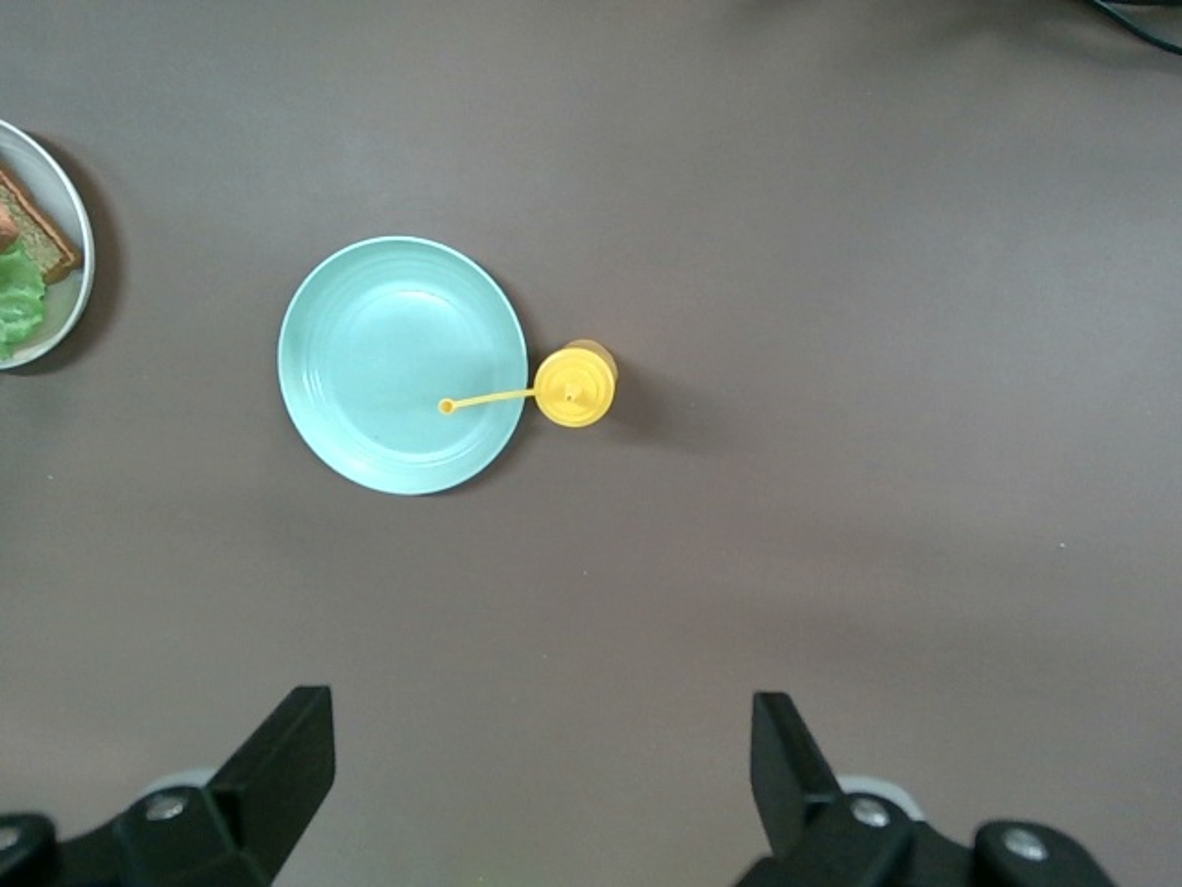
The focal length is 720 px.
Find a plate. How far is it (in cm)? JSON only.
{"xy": [396, 328], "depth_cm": 56.7}
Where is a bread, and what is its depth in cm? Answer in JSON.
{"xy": [43, 239], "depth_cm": 56.1}
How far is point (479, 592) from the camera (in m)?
0.606
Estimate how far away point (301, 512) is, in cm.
60.7
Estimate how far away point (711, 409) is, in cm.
56.2
